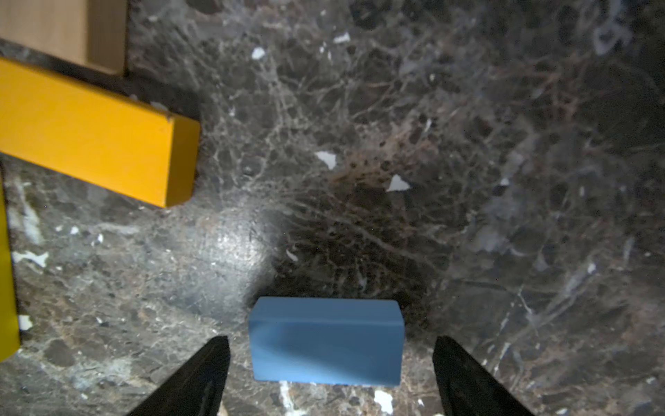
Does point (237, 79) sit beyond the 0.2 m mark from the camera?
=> no
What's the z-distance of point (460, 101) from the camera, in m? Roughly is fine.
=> Close to 0.08 m.
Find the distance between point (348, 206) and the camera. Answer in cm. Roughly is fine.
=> It's roughly 9 cm from the lens.
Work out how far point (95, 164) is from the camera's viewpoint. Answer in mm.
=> Roughly 78 mm.
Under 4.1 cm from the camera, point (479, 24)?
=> no
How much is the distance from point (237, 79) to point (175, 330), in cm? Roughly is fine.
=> Estimated: 11 cm.
